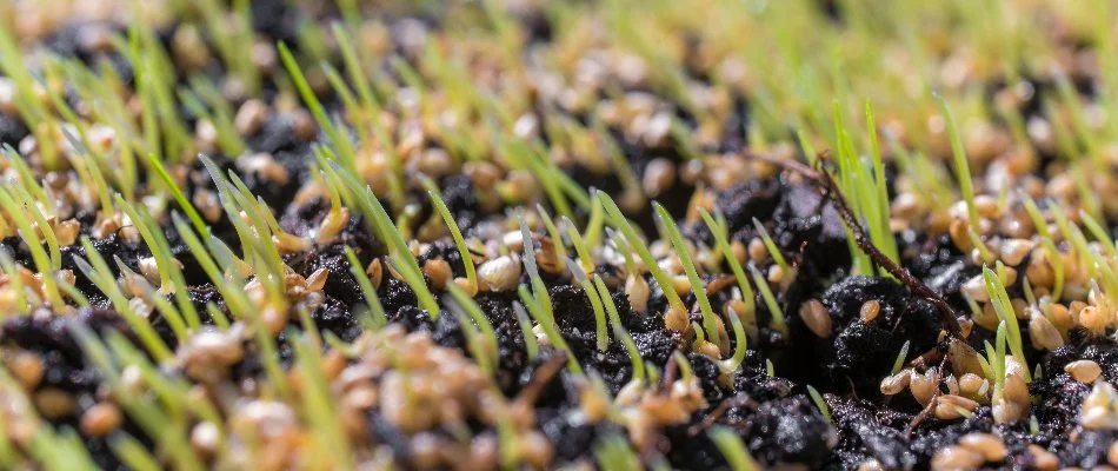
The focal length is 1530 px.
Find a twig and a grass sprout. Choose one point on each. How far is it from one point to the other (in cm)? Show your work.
Twig: at (865, 238), depth ~ 24.8 cm
Grass sprout: at (962, 171), depth ~ 25.1 cm
Offset in the image plane ~ 2.0 cm
Depth offset = 25.1 - 24.8 = 0.3 cm
Straight-line distance = sqrt(offset in the image plane**2 + depth offset**2) = sqrt(2.0**2 + 0.3**2) = 2.0 cm
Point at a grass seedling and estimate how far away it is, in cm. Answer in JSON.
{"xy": [865, 188], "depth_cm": 24.8}
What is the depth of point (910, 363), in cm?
24.5
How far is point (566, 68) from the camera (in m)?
0.331
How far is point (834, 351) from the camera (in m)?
0.248
